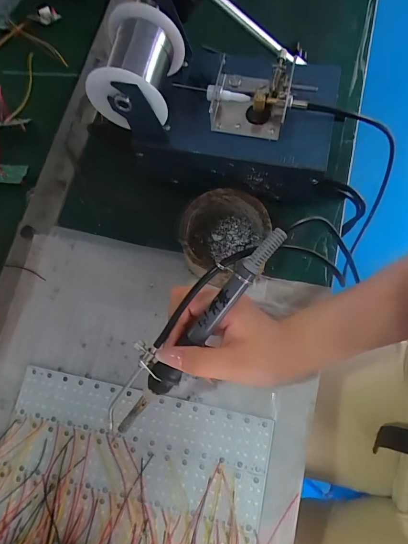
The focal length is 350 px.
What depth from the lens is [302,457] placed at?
0.305 meters

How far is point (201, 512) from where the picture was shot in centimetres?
29.7

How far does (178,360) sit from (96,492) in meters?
0.170

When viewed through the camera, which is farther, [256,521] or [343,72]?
[343,72]

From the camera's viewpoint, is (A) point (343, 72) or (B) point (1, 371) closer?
(B) point (1, 371)

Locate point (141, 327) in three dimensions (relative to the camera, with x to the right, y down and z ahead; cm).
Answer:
(-6.2, 5.5, 34.5)

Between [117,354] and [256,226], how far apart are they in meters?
0.190

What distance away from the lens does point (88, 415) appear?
32.5 cm

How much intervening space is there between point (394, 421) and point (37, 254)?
458 millimetres

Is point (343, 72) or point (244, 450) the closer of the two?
point (244, 450)

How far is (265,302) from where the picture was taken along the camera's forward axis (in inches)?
13.59

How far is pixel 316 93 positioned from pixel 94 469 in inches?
15.32

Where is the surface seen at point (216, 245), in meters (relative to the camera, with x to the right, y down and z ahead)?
(0.013, -0.027, 0.363)

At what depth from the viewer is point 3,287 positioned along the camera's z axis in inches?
14.63

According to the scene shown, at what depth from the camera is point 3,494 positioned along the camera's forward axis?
31.1cm

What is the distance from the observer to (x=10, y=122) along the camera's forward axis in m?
0.416

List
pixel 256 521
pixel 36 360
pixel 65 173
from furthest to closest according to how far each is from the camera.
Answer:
pixel 65 173
pixel 36 360
pixel 256 521

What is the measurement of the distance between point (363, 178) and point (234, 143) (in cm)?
30.5

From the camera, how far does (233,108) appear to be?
0.322m

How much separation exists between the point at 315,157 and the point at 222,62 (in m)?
0.120

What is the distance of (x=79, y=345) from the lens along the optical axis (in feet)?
1.133

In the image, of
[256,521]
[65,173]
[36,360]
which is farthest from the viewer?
[65,173]

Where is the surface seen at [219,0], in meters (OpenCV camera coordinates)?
(0.013, -0.232, 0.304)
